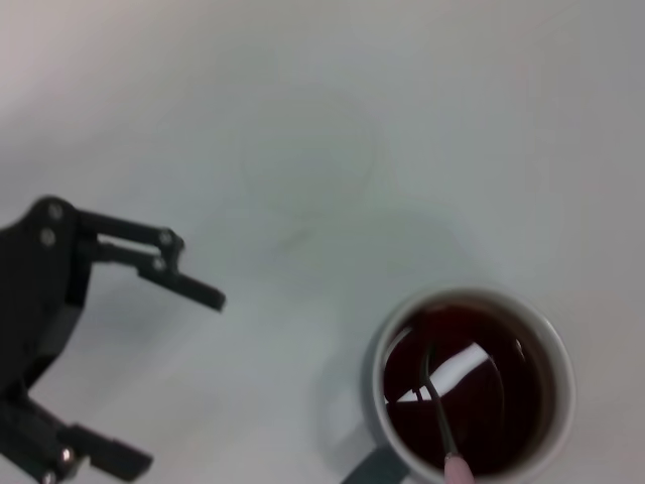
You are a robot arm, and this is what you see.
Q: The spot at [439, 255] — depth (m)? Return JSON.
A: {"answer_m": 0.341}
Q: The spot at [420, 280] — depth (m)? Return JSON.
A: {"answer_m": 0.338}
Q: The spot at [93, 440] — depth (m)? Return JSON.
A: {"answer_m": 0.211}
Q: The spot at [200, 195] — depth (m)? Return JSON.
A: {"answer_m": 0.364}
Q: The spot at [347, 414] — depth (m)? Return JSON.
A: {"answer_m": 0.323}
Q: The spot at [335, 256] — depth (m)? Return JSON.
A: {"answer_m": 0.346}
